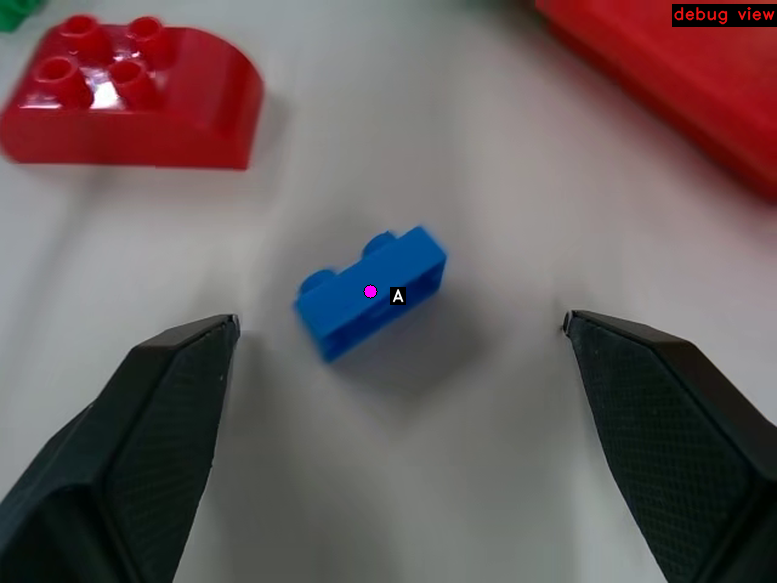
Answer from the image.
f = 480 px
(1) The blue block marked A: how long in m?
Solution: 0.031 m
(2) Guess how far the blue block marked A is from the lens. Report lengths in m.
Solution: 0.090 m
